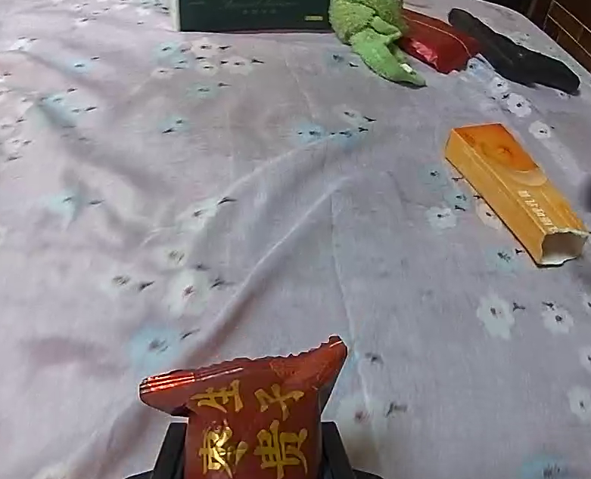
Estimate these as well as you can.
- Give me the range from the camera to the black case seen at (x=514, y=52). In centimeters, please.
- 43.5 centimeters
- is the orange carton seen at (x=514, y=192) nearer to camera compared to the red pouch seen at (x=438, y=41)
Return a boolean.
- true
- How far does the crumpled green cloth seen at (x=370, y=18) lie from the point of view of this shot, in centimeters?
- 37.9 centimeters
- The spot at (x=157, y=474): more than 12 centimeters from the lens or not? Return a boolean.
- false
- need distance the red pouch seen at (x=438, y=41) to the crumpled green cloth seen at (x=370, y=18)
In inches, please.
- 3.2 inches
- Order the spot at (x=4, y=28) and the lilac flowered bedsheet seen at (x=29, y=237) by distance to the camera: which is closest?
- the lilac flowered bedsheet seen at (x=29, y=237)
